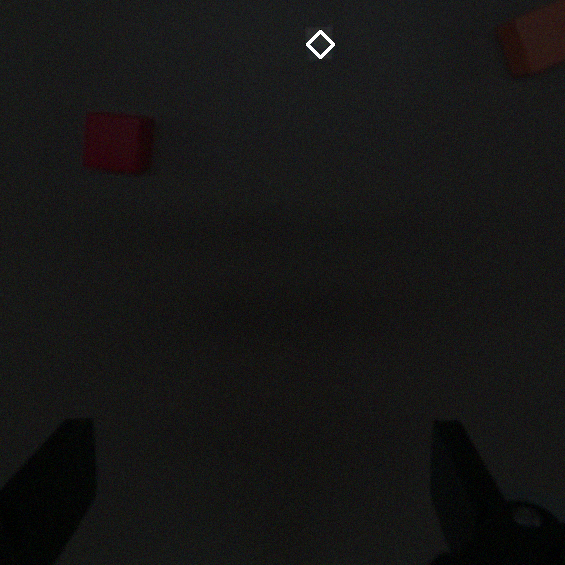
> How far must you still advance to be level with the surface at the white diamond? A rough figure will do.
39 cm
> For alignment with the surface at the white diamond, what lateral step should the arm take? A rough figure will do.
3 cm right
